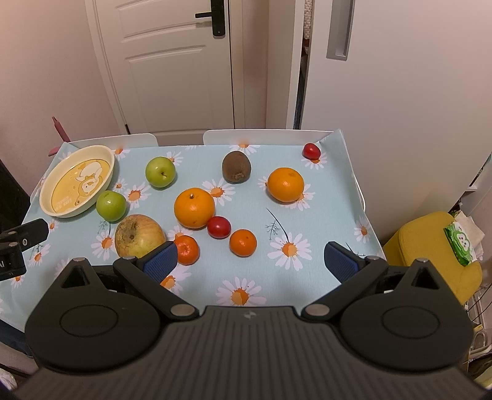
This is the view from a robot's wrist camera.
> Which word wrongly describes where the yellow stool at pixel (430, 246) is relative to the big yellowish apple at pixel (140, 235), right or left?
Left
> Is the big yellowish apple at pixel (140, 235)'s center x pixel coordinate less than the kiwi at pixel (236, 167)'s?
Yes
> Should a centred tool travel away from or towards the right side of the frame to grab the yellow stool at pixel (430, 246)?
Towards
